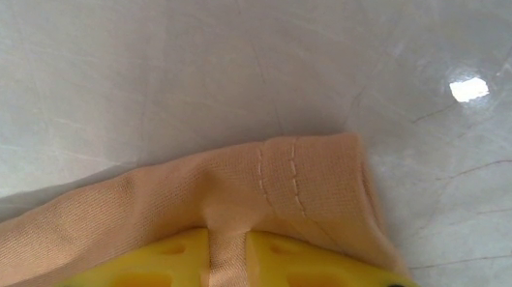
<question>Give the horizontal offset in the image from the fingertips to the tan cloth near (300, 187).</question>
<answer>Right: 0.5 inches.</answer>
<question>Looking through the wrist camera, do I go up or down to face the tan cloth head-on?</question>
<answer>Up.</answer>
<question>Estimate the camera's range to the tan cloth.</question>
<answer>About 2.9 inches.</answer>
